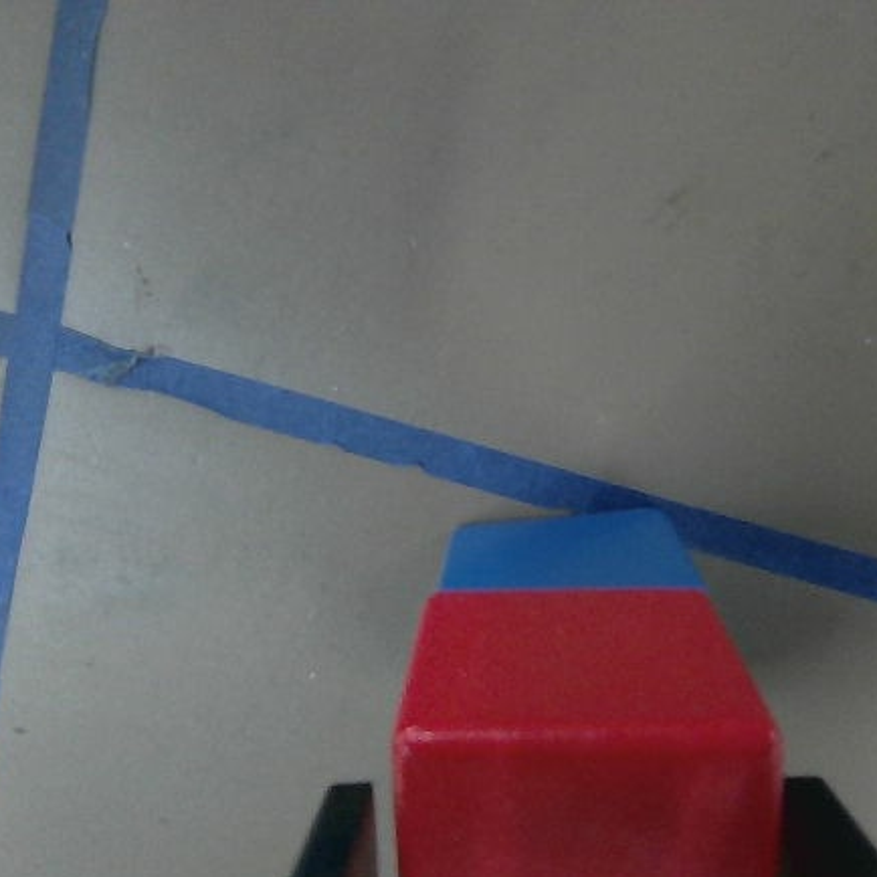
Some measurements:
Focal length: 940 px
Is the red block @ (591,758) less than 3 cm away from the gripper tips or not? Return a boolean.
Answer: false
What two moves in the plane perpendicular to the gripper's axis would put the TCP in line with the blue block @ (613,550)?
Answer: 0.9 cm to the right, then 4.3 cm up
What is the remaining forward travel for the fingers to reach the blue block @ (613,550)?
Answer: ~2.9 cm
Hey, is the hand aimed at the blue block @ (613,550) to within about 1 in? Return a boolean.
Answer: false
